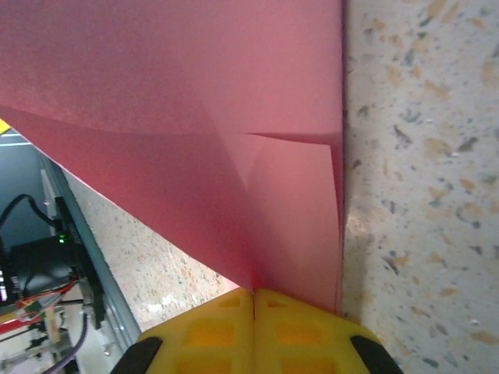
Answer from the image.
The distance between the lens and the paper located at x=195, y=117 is 83 mm.
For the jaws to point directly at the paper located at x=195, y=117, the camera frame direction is up.
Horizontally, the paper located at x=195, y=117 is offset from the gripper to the left.
